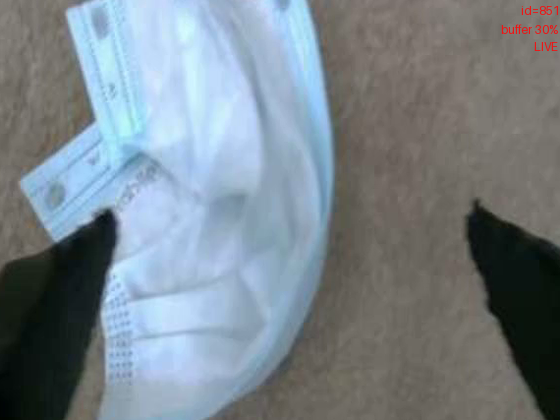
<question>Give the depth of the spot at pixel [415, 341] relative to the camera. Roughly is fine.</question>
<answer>183 millimeters</answer>
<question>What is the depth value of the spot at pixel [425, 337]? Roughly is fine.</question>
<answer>184 millimeters</answer>
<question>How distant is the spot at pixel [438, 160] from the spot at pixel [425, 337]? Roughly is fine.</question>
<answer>55 millimeters</answer>
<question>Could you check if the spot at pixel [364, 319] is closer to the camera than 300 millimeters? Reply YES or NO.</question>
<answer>YES</answer>
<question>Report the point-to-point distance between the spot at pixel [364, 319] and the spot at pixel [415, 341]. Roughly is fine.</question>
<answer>21 millimeters</answer>
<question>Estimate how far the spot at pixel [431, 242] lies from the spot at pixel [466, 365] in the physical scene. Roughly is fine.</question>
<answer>37 millimeters</answer>
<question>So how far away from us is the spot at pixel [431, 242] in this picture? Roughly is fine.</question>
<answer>192 millimeters</answer>
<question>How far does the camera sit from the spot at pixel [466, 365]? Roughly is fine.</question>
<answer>184 millimeters</answer>
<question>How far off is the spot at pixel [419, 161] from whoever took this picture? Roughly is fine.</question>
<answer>199 millimeters</answer>
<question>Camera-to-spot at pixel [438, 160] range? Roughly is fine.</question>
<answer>200 millimeters</answer>
